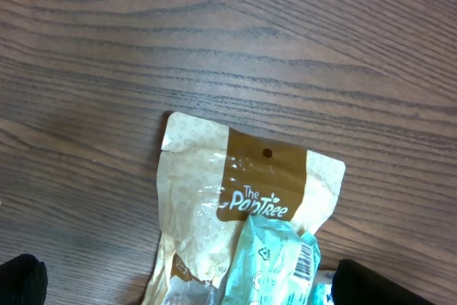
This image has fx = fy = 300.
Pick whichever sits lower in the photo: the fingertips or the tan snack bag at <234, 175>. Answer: the fingertips
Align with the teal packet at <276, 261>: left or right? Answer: right
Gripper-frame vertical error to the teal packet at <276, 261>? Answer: down: 74 mm
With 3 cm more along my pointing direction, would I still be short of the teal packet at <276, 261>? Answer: yes
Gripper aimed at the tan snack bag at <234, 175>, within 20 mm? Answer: no
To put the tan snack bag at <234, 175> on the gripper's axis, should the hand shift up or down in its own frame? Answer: down
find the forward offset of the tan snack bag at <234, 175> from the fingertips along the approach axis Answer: approx. 107 mm
